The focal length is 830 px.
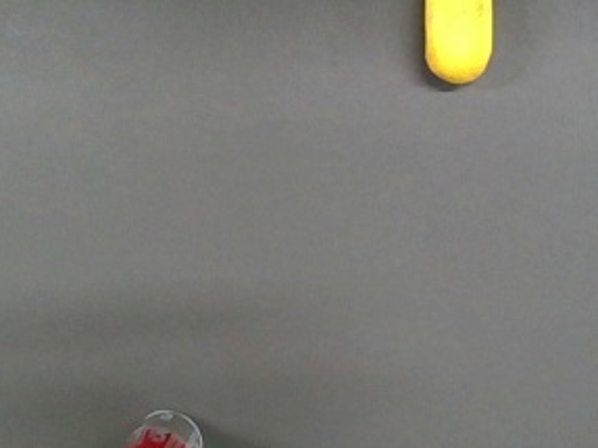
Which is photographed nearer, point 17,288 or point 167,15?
point 167,15

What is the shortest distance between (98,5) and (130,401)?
0.942 ft

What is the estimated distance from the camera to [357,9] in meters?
0.556

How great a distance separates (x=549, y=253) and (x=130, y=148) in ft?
0.997

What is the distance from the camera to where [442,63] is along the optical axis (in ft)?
1.663

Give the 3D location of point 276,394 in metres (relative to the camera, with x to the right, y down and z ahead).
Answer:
(-0.016, 0.125, 0.611)

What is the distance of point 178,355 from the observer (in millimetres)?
613

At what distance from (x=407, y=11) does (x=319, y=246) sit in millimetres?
174

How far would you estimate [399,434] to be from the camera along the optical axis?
23.99 inches

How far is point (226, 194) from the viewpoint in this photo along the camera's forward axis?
0.586 m

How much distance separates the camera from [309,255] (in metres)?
0.590

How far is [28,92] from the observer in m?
0.583

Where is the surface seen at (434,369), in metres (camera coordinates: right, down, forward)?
(0.098, 0.106, 0.600)

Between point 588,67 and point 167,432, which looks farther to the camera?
point 167,432

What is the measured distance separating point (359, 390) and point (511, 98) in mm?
236

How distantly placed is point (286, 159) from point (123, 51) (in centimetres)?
13.5

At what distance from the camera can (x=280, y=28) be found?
0.562 metres

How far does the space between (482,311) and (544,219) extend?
0.259ft

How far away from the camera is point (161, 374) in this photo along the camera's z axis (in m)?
0.617

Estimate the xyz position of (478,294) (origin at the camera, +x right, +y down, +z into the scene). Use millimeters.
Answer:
(128, 51, 587)
